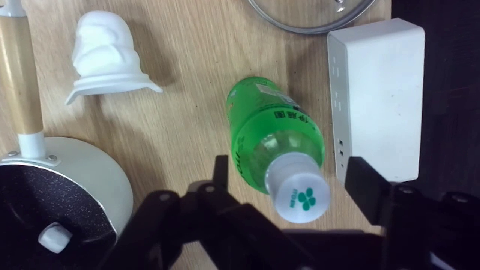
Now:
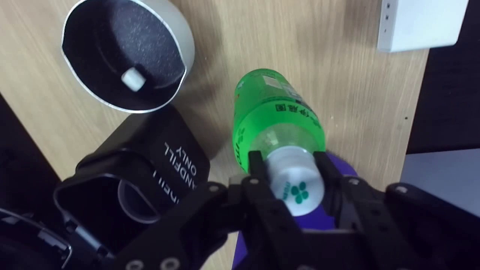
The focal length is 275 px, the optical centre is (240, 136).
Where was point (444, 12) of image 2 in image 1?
[400, 152]
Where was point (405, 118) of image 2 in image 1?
hidden
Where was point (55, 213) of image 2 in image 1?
out of view
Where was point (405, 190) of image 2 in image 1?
on the gripper
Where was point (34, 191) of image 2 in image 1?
out of view
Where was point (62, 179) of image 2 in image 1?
out of view
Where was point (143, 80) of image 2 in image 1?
[68, 237]
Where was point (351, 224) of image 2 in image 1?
on the gripper
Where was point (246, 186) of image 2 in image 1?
on the gripper
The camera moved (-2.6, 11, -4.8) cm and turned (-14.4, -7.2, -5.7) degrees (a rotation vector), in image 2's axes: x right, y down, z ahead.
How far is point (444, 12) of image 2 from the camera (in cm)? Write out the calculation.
Same point in image 1: (400, 152)
Lens distortion: small
Without the rotation = (400, 152) rotated by (14.4, 7.2, 5.7) degrees = (453, 100)
Parallax in y = 100 - 12 = 88 px
Pixels from centre = 100 - 136 = -36 px
Depth = (focal length × move down - pixels from centre × move ahead) / parallax = (275 × 11 - (-36) × (-4.8)) / 88 = (3025 - 172.8) / 88 = 2852.2 / 88 = 32.4 cm
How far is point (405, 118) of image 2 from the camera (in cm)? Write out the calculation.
Same point in image 1: hidden, so can't triangulate
Depth ≈ 48.2 cm
